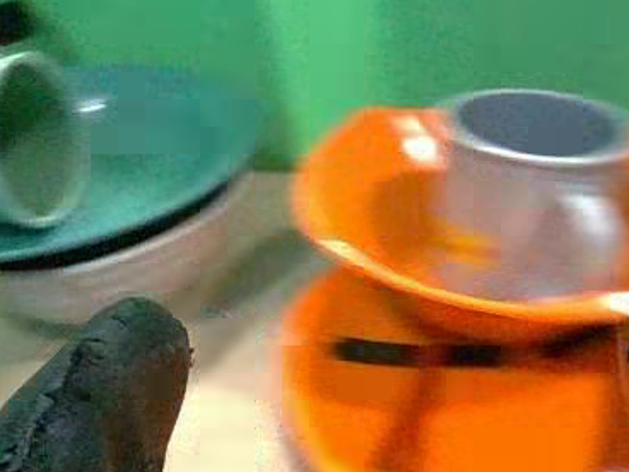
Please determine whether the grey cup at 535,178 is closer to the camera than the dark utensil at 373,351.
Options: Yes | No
Yes

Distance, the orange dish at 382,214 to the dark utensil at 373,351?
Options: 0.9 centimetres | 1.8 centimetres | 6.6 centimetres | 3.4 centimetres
6.6 centimetres

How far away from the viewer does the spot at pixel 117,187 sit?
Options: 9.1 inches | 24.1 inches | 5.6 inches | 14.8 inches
14.8 inches

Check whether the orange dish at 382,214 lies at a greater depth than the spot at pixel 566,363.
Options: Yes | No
Yes

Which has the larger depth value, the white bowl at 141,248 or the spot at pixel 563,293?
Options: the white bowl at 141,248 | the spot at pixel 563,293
the white bowl at 141,248

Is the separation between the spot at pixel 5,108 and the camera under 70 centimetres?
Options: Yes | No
Yes

